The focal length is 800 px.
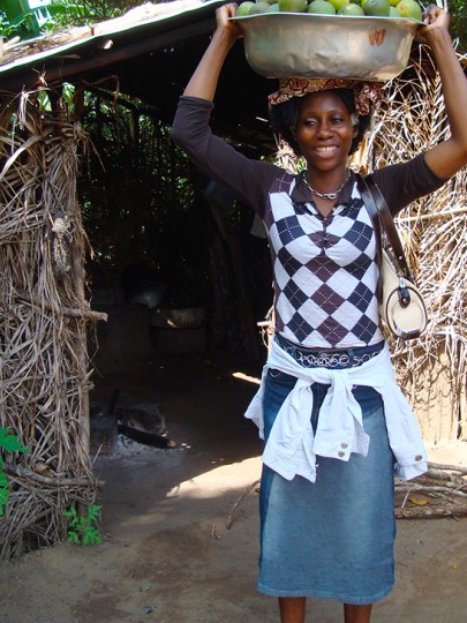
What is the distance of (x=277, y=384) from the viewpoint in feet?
7.98

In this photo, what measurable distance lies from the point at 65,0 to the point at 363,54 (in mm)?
9944

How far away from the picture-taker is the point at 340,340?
2.30 metres

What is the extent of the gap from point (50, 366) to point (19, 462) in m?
0.45

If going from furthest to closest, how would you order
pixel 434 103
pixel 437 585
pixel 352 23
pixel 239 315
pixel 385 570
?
pixel 239 315 → pixel 434 103 → pixel 437 585 → pixel 385 570 → pixel 352 23

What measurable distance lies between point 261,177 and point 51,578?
2.23 meters

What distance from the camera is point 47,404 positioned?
376 centimetres

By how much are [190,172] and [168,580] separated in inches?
217

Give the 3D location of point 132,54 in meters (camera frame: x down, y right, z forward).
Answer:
(-1.20, -0.48, 3.73)

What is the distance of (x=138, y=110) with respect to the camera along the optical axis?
304 inches

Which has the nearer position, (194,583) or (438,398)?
(194,583)

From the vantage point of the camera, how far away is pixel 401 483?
461 cm

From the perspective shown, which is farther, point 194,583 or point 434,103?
point 434,103

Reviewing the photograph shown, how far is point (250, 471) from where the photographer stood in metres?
5.21

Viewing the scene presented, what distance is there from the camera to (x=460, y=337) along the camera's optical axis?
17.4 feet

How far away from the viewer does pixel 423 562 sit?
151 inches

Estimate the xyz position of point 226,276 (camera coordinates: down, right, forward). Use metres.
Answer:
(-0.38, -0.07, 8.62)

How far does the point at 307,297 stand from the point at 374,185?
390 mm

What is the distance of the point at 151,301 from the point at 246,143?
1949mm

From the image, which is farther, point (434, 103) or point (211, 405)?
point (211, 405)

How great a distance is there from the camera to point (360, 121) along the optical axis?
2.39 m

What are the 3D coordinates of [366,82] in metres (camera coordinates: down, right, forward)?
(-0.67, 0.39, 2.29)

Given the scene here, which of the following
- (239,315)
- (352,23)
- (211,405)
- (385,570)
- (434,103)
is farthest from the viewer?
(239,315)
